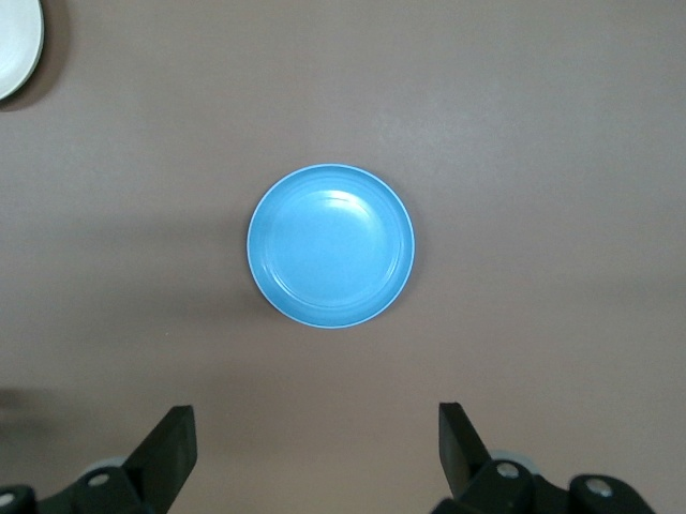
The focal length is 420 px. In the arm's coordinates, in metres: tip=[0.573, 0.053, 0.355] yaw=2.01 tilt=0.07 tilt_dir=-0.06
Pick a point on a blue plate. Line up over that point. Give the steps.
Blue plate: pixel (332, 236)
Spot straight below the gripper: (343, 256)
Offset right in the picture ≈ -0.013 m
Offset up in the picture ≈ 0.025 m
Picture right, in the arm's axes = (cos(yaw), sin(yaw)) = (cos(2.01), sin(2.01)) = (-0.425, 0.905)
Picture up, in the arm's axes = (-sin(yaw), cos(yaw)) = (-0.905, -0.425)
Move = offset right · picture right + offset up · picture up = -0.013 · (-0.425, 0.905) + 0.025 · (-0.905, -0.425) = (-0.017, -0.022) m
Target = tip + move = (0.573, 0.053) + (-0.017, -0.022) = (0.556, 0.031) m
Distance to move = √((-0.017)² + (-0.022)²) = 0.028 m
Lined up before moving (within 0.02 m)? 0.028 ≥ 0.02, so no
